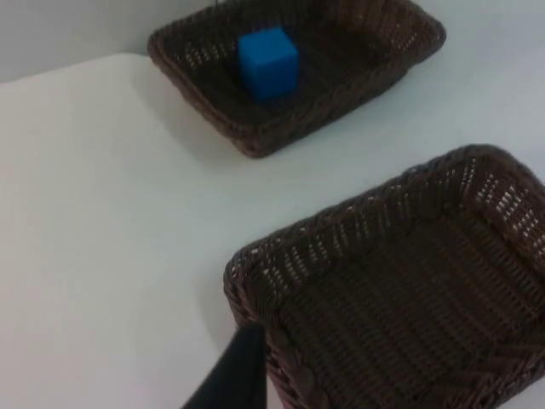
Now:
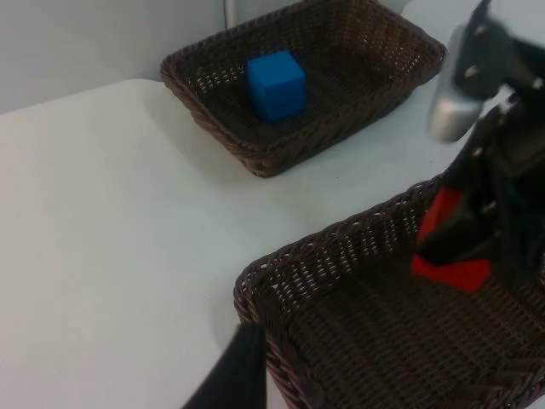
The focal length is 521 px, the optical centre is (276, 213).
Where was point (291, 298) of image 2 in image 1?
[282, 283]
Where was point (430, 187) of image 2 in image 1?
[425, 172]
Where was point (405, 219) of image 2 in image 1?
[399, 203]
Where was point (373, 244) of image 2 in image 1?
[366, 228]
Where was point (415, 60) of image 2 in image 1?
[412, 38]
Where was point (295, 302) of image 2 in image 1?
[286, 286]
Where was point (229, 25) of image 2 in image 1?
[220, 0]
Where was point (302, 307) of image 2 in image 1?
[293, 291]
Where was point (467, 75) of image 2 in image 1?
moved
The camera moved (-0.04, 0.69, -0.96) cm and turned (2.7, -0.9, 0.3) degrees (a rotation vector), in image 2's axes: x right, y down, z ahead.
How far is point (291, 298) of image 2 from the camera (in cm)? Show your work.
In image 1: (282, 283)
Lens distortion: small
Corrected for the turn = (282, 283) rotated by (-2.7, 0.9, -0.3) degrees = (291, 308)
Disparity in y = 308 - 298 = 10 px
Pixels from centre = 308 - 213 = 95 px
Depth = (focal length * move down - pixels from centre * move ahead) / disparity = (521 * 0.69 - 95 * (-0.96)) / 10 = (359.49 - (-91.2)) / 10 = 450.69 / 10 = 45.1 cm
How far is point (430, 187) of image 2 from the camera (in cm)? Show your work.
In image 1: (425, 172)
Lens distortion: small
Corrected for the turn = (425, 172) rotated by (-2.7, 0.9, -0.3) degrees = (433, 196)
Disparity in y = 196 - 187 = 9 px, too small to triangulate
Depth: about 48.2 cm
